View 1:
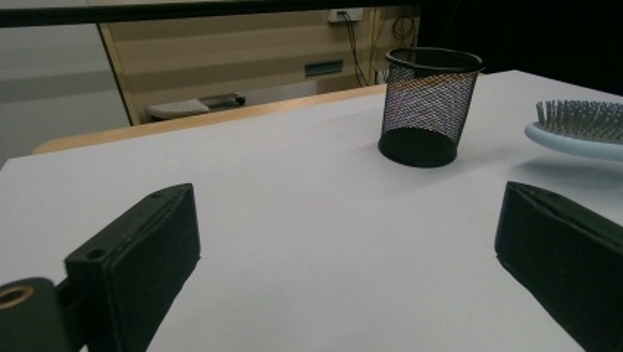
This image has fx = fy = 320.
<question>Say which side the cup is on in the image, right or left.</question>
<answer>right</answer>
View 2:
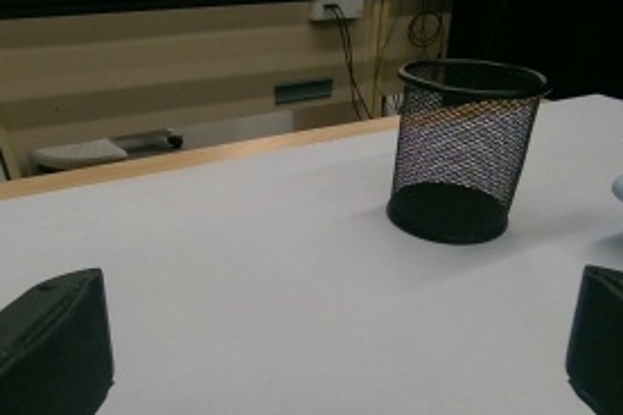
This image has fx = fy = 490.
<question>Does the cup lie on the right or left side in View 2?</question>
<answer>right</answer>
